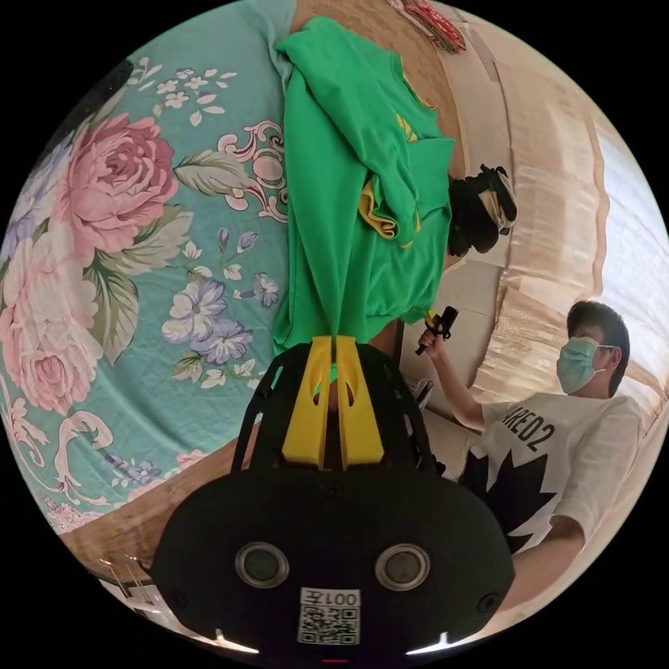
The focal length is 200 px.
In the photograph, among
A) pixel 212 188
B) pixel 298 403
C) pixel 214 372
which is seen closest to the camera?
pixel 298 403

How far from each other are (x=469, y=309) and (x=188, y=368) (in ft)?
5.209

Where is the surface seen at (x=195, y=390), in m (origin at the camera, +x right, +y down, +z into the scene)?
(-0.140, 0.049, 0.158)

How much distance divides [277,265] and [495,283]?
4.645ft

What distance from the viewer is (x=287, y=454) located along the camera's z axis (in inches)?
2.41

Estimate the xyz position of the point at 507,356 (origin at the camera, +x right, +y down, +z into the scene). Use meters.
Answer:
(1.252, 0.120, 1.126)

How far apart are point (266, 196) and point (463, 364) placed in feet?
5.914

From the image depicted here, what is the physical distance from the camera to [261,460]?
2.26 inches

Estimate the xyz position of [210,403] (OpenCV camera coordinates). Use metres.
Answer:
(-0.134, 0.066, 0.173)

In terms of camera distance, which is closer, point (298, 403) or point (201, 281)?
point (298, 403)

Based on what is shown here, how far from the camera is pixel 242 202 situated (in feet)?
0.457

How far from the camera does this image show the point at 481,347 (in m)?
1.301

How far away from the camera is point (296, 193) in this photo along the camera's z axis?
0.159m

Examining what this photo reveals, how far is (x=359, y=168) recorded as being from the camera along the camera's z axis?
176 mm

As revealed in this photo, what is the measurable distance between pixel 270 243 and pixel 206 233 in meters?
0.063

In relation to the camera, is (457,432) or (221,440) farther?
(457,432)

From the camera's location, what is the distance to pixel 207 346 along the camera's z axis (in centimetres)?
15.8

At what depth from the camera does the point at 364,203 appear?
0.722 ft

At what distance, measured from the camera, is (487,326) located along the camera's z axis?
47.18 inches

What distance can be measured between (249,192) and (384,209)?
193 millimetres

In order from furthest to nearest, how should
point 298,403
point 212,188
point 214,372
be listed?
1. point 214,372
2. point 212,188
3. point 298,403

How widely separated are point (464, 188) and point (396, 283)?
58.0 cm
